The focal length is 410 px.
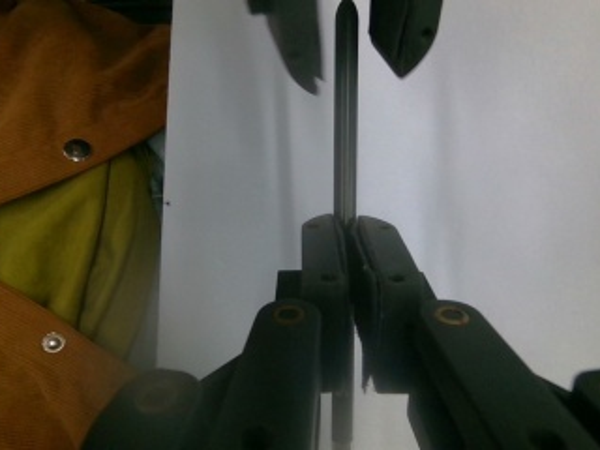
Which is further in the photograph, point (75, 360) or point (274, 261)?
point (75, 360)

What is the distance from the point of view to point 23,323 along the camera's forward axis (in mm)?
208

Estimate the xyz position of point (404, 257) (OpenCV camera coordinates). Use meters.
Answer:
(0.020, 0.006, 0.079)

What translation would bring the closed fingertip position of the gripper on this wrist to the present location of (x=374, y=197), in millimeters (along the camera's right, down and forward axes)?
(21, -18, 66)

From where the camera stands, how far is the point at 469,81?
180 millimetres

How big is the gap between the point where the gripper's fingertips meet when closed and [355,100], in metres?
0.042

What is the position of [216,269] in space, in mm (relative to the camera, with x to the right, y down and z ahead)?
(-36, 19, 179)

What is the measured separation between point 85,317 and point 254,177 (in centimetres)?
13.5

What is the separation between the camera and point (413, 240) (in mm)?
175

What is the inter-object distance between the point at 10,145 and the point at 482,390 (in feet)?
0.824

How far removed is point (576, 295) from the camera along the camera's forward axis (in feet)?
0.550

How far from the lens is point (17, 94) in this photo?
9.14 inches

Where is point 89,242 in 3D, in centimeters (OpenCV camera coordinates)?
(-11.9, 1.0, 23.2)

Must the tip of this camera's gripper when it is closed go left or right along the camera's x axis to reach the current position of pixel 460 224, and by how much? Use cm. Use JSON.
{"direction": "right", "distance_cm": 5.8}

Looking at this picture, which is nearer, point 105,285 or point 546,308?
point 546,308

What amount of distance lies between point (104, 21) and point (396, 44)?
0.319 m

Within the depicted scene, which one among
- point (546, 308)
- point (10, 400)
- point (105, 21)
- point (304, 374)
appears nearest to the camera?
point (304, 374)

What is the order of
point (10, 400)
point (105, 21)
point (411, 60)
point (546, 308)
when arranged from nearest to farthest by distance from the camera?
point (411, 60), point (546, 308), point (10, 400), point (105, 21)

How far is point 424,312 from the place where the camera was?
2.70 inches

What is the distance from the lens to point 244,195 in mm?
182

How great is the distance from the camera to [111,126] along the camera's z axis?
0.248 m

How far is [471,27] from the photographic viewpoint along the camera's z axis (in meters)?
0.183

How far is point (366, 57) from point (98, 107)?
16.6 centimetres

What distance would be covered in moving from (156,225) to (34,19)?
6.54 inches

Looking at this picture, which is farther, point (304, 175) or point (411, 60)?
point (304, 175)

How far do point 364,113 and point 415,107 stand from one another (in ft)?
0.075

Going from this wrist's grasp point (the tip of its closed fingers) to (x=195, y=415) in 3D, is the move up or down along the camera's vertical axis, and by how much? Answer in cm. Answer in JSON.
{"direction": "down", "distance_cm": 1.8}
